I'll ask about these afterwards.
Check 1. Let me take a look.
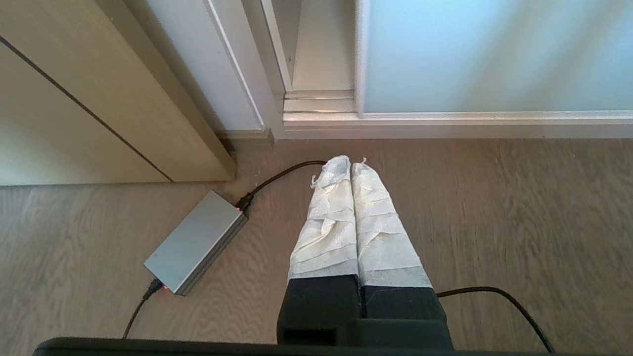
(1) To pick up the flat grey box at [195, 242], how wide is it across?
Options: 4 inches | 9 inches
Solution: 4 inches
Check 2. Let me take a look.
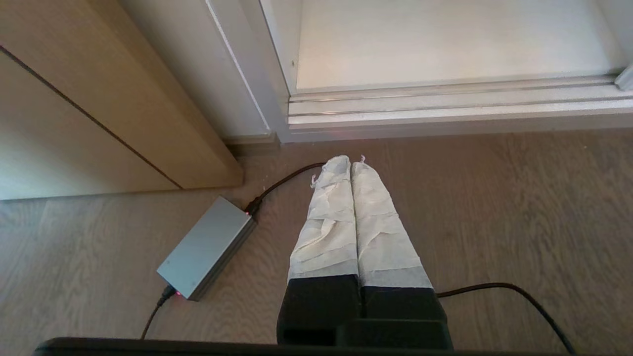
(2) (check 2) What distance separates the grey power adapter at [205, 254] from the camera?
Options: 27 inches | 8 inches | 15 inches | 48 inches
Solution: 27 inches
